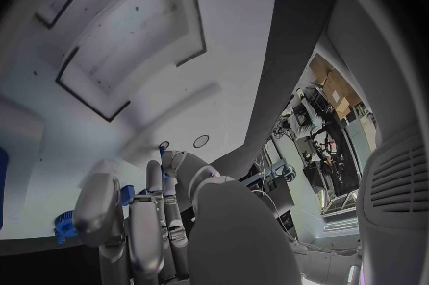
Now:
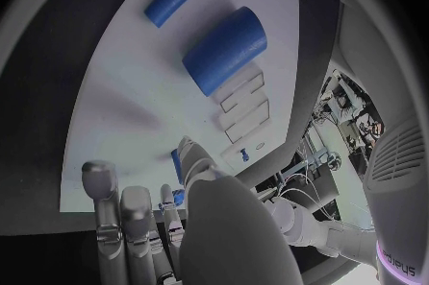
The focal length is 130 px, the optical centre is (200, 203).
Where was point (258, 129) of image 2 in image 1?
[190, 102]
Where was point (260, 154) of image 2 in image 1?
[204, 157]
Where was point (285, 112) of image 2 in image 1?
[248, 85]
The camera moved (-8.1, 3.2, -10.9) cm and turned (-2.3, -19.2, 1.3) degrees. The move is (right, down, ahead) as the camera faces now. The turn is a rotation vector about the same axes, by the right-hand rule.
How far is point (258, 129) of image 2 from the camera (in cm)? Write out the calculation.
Same point in image 1: (190, 102)
Lens distortion: too large to triangulate
Depth by eye ≈ 20.4 cm
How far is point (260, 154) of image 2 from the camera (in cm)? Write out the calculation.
Same point in image 1: (204, 157)
Lens distortion: too large to triangulate
Depth by eye ≈ 31.1 cm
